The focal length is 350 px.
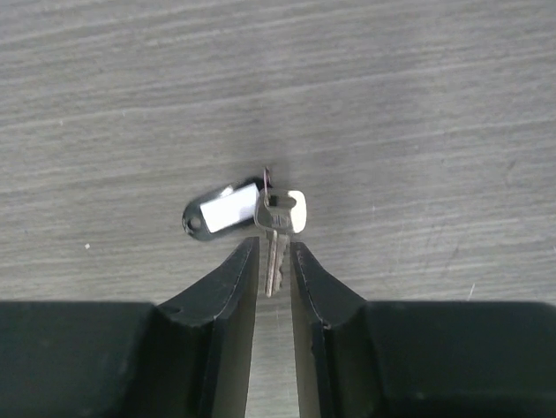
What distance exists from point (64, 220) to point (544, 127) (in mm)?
241

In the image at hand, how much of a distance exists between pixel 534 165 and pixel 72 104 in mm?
228

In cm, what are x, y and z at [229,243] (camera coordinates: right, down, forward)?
(-2.4, 1.7, 17.3)

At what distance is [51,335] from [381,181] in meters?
0.154

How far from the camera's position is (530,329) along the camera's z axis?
0.033 m

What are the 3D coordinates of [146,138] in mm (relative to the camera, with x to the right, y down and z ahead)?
(-66, -35, 173)

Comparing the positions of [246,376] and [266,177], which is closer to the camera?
[246,376]

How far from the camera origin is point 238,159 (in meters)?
0.170

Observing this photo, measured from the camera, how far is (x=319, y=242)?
170 mm

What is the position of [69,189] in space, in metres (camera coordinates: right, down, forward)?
(-0.108, -0.010, 0.177)

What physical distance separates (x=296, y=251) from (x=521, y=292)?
4.74 inches

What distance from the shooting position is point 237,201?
0.169 m

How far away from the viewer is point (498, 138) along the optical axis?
16.2 centimetres

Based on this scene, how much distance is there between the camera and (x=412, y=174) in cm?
16.6

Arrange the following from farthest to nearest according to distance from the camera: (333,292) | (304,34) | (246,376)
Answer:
(304,34)
(246,376)
(333,292)

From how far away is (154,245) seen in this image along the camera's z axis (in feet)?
0.577

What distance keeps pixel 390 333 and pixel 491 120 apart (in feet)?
0.545

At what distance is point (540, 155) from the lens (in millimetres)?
161

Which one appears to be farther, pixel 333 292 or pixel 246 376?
pixel 246 376

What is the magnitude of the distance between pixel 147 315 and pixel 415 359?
2.7 cm

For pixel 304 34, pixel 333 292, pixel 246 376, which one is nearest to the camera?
pixel 333 292

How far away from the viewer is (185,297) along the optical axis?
3.36 inches

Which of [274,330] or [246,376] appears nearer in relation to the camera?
[246,376]
